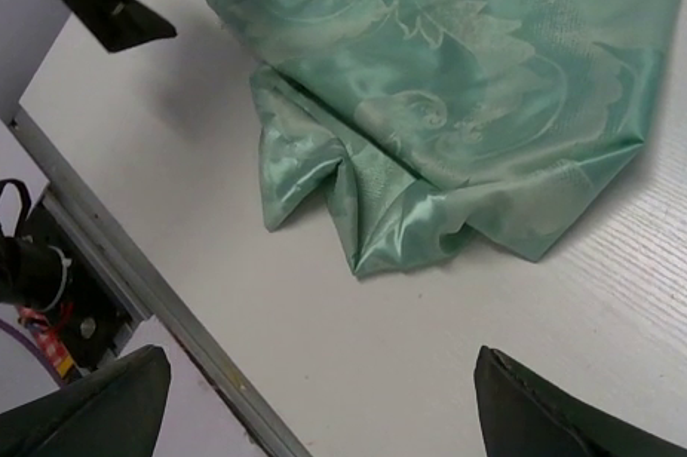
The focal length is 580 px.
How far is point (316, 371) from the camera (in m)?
0.416
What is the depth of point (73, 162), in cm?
61.9
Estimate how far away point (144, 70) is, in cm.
58.7
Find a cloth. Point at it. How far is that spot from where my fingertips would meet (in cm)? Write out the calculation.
Where the fingertips would meet: pixel (321, 358), depth ≈ 14.9 cm
Cloth: pixel (456, 80), depth ≈ 40.1 cm
Ahead = object depth - fingertip depth = 40.1 - 14.9 = 25.2 cm
Right of the fingertips ≈ 8.3 cm
Down from the fingertips ≈ -16.4 cm
Straight-line distance = √(ahead² + right² + down²) = √(25.2² + 8.3² + (-16.4)²) = 31.2 cm
